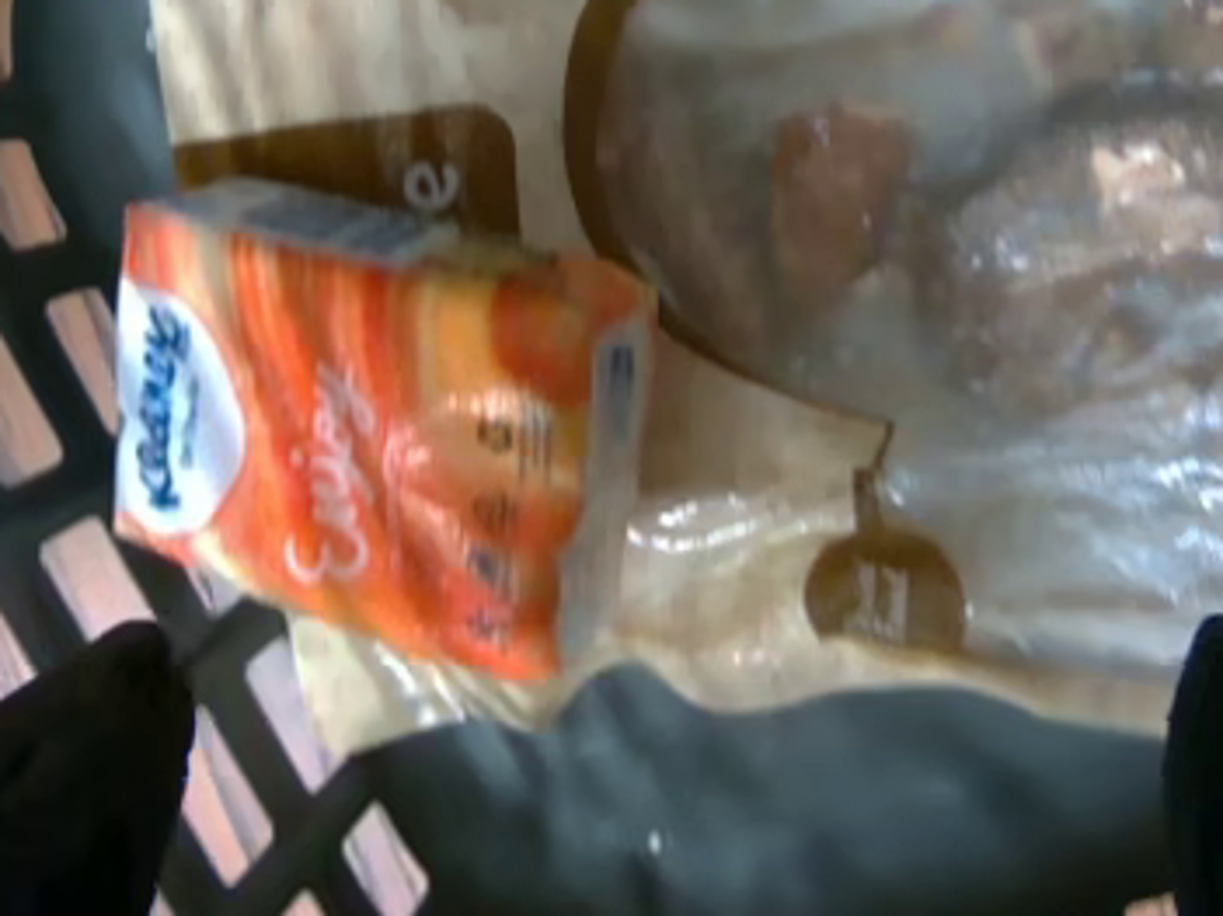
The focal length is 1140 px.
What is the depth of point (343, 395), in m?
0.15
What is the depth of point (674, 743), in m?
0.21
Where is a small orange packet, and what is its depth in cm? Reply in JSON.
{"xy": [381, 370], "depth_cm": 14.3}
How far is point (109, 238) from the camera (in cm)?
20.5
